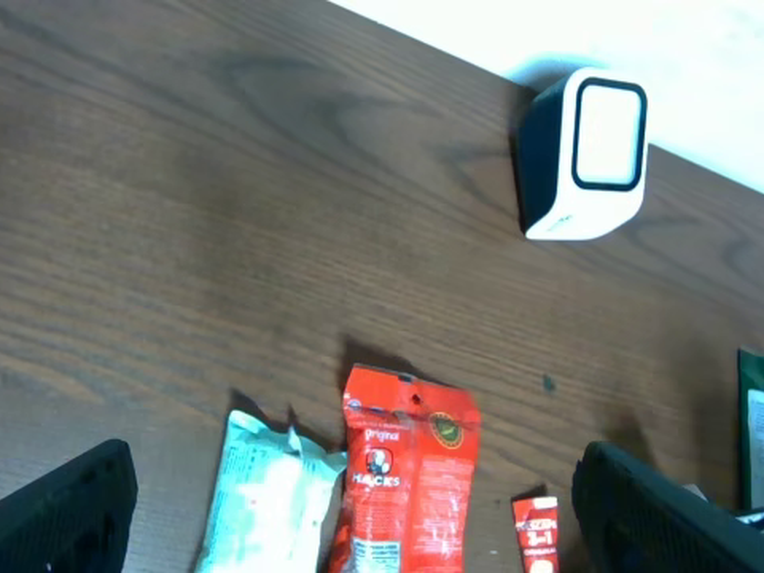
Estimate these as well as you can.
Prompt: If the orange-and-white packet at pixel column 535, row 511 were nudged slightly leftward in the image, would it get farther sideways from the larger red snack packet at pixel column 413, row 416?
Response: no

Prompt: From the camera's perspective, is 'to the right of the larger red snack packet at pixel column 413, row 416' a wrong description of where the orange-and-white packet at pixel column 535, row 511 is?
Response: no

